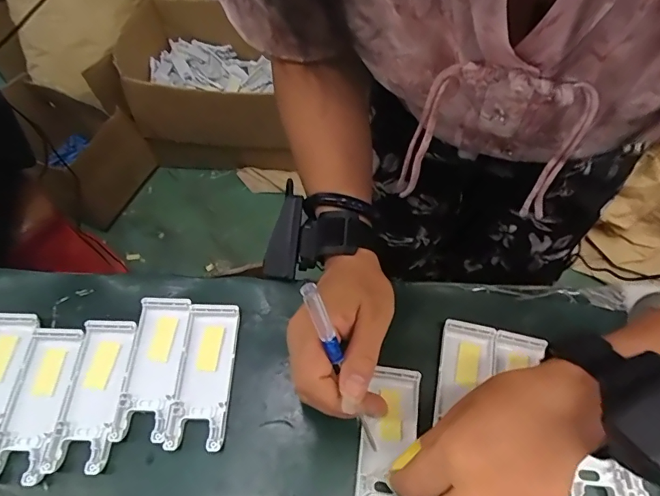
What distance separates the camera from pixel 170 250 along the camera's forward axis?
120.2 centimetres

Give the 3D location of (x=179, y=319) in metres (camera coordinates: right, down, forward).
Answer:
(-0.120, 0.057, 0.352)

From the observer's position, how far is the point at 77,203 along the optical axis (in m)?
1.018

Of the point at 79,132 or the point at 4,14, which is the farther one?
the point at 4,14

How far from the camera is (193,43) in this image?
140.2 centimetres

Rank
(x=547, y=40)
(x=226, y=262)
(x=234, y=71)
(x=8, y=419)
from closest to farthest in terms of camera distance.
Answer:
(x=547, y=40) → (x=8, y=419) → (x=226, y=262) → (x=234, y=71)

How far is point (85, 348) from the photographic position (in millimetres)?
339

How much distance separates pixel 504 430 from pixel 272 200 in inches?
44.66

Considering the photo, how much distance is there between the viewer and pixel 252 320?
361 mm

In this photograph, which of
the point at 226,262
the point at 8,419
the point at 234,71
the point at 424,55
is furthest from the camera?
the point at 234,71

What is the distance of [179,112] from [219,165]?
0.745ft

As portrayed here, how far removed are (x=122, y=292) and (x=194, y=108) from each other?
2.942 ft

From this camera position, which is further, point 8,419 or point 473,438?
point 8,419

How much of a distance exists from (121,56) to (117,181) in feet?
1.057

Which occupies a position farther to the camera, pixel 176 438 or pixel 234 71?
pixel 234 71

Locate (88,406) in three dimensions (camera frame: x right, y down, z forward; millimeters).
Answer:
(-175, 115, 321)

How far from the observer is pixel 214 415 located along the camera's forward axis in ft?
1.047

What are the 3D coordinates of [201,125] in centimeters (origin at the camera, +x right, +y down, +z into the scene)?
(-33.9, -32.2, 116.7)

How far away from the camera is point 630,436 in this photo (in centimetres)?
19.7

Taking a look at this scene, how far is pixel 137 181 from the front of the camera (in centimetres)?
130.4

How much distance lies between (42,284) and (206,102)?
90.3 centimetres

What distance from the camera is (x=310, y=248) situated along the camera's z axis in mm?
354

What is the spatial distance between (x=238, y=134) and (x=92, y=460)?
1.059m
